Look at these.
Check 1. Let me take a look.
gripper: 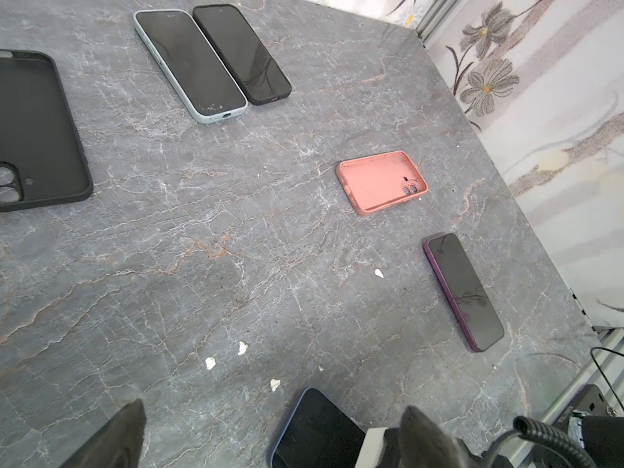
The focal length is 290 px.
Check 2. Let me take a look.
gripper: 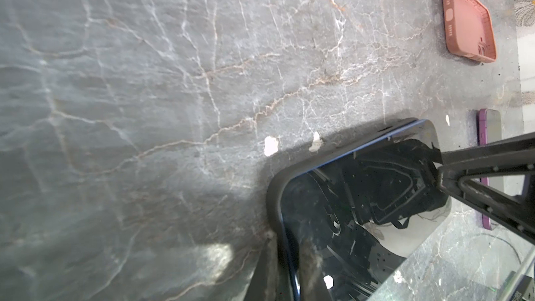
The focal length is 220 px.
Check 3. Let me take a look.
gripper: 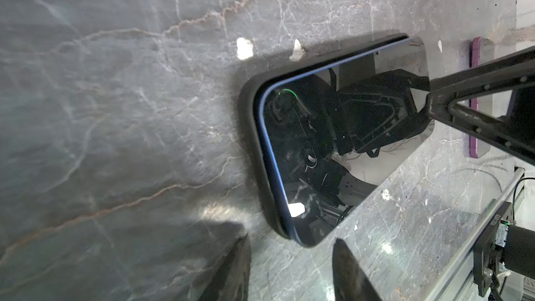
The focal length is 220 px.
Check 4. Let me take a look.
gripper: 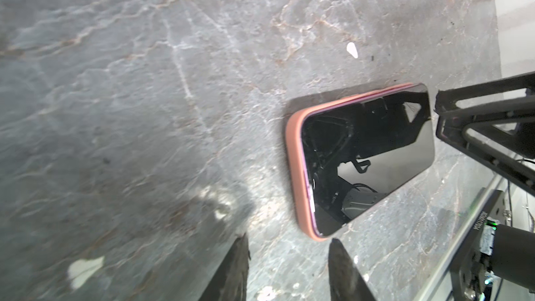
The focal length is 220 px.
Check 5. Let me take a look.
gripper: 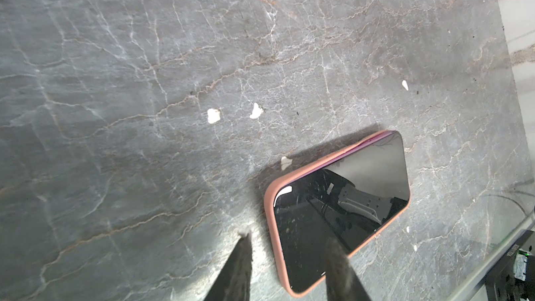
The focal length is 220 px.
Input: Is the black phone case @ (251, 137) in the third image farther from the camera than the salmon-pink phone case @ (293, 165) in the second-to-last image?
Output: No
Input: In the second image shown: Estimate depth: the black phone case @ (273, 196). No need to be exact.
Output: 4 inches
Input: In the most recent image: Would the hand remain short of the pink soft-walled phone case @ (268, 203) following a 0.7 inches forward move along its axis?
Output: Yes
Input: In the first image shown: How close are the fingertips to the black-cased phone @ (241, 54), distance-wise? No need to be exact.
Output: 16 inches
